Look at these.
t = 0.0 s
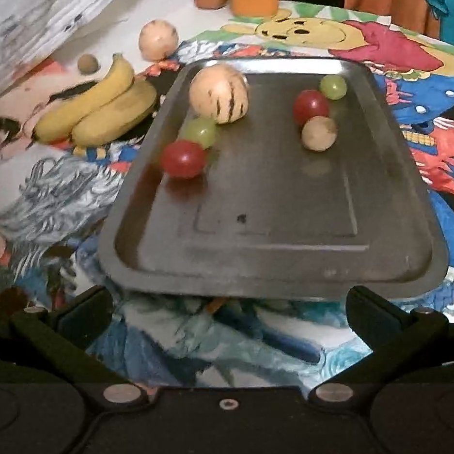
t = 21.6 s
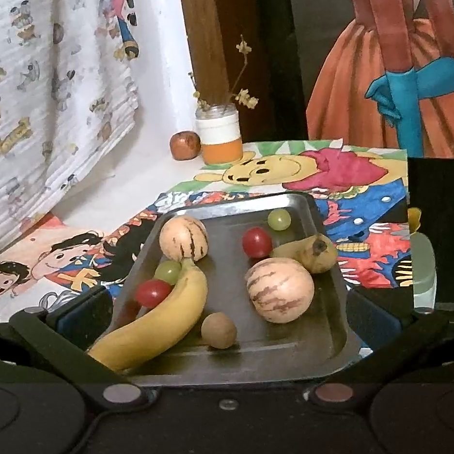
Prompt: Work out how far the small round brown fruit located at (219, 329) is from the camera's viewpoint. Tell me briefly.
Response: 257 mm, roughly.

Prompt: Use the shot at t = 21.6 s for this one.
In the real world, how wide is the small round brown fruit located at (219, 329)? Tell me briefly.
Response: Somewhere near 28 mm.

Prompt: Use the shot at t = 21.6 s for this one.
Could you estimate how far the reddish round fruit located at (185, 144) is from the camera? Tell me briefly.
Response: The depth is 743 mm.

